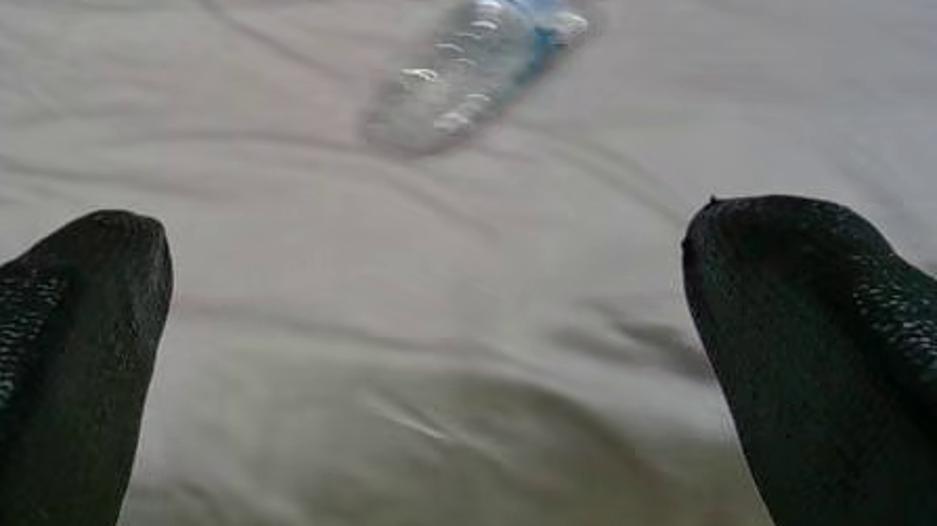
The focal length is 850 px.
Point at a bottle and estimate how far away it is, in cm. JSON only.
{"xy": [499, 38], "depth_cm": 48.3}
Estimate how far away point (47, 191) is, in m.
0.446
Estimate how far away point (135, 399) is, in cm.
8.9
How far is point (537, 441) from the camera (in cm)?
35.6
